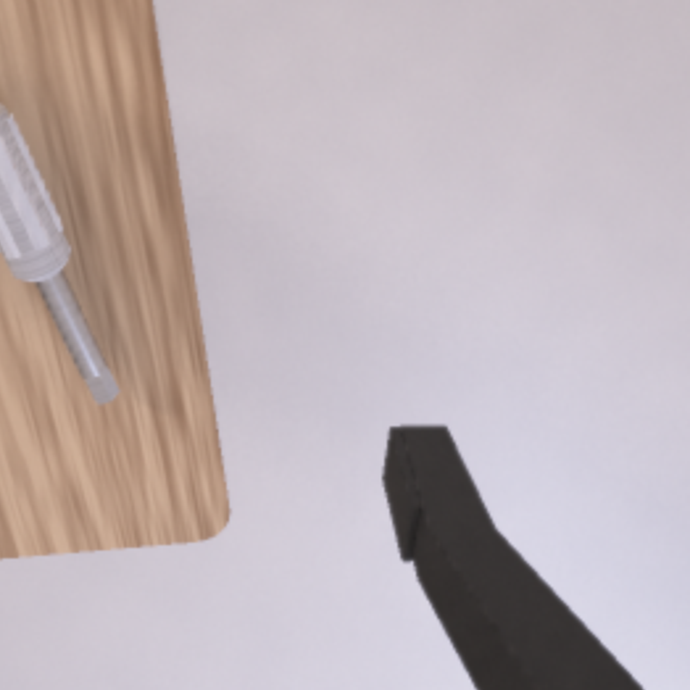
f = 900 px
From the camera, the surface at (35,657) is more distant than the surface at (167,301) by 8.2 cm.
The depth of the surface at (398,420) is 28.0 cm.
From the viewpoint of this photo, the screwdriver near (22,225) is 20.7 cm away.
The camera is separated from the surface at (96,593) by 31.1 cm.
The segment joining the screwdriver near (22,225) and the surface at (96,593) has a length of 15.3 cm.
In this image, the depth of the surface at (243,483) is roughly 28.8 cm.
